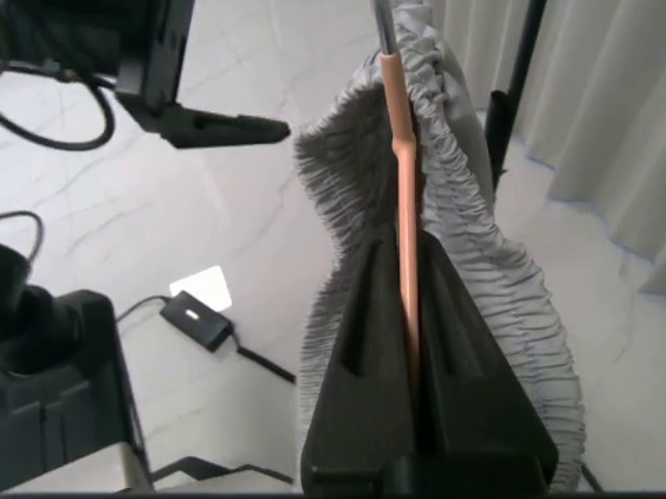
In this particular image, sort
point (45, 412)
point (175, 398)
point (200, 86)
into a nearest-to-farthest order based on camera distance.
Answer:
point (45, 412)
point (175, 398)
point (200, 86)

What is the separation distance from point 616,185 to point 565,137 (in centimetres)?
22.7

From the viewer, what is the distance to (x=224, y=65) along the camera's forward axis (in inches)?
82.17

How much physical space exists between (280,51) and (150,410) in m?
1.670

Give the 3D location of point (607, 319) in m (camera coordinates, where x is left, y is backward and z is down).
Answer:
(-0.749, -1.172, 0.192)

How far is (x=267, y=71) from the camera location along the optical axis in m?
2.040

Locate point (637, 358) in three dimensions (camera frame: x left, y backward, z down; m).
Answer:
(-0.788, -1.102, 0.282)

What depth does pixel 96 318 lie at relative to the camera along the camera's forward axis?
59.5cm

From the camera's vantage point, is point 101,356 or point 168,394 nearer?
point 101,356

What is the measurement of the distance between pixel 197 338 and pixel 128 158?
868 mm

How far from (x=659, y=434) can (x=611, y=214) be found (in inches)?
25.38

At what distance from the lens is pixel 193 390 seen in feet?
3.884

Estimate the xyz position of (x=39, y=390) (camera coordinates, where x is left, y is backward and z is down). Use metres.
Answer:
(0.334, -0.530, 0.161)

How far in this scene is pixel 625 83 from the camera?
1.101 m

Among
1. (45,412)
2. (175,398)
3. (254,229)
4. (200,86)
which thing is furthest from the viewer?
(200,86)

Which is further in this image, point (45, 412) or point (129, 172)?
point (129, 172)

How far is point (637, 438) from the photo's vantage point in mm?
994

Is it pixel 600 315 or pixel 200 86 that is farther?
pixel 200 86

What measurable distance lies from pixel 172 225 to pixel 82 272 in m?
0.300

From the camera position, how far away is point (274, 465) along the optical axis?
1060 millimetres

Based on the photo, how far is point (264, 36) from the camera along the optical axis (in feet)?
7.305

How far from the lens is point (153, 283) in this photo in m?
1.384

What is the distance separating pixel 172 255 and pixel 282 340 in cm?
47.2
